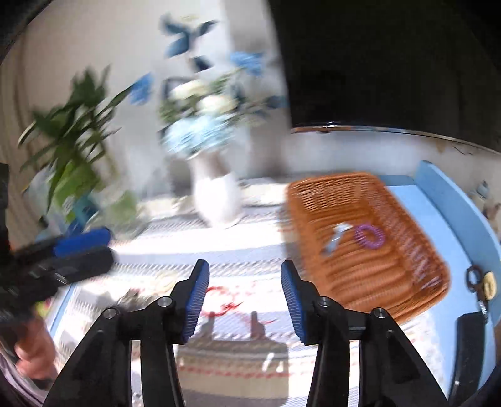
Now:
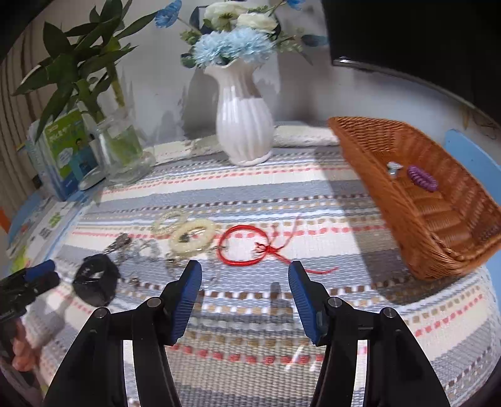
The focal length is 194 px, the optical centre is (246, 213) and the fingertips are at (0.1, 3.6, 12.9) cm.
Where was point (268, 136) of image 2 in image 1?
[236, 205]
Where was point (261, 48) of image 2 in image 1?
[222, 138]
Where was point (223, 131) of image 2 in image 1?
[199, 204]
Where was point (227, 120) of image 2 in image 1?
[201, 195]
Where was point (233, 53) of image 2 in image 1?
[198, 145]
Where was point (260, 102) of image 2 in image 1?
[227, 178]
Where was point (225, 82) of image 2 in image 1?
[196, 165]
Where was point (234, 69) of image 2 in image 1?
[201, 156]
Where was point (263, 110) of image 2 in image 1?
[230, 184]
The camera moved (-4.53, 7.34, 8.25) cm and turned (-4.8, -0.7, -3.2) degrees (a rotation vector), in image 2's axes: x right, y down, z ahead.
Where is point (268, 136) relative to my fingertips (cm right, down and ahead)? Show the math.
Match in image 1: (236, 205)
Lens distortion: too large to triangulate
Depth by eye ≈ 28.2 cm
Right of the camera ≈ 3.4 cm
Down from the camera ≈ -12.1 cm
Offset = (right, down, depth) − fingertips = (3.4, -12.1, 28.2) − (0.1, 3.6, 12.9) = (3.3, -15.7, 15.3) cm
Would the fingertips close on that exact spot? no
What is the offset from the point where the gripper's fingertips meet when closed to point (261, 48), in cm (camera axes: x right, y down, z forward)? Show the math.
Match in image 1: (222, 138)
Lens distortion: too large to triangulate
Depth by eye ≈ 17.6 cm
Right of the camera ≈ 1.9 cm
Down from the camera ≈ -20.8 cm
Offset = (right, down, depth) − fingertips = (1.9, -20.8, 17.6) − (0.1, 3.6, 12.9) = (1.8, -24.4, 4.7) cm
Would the fingertips close on that exact spot? no
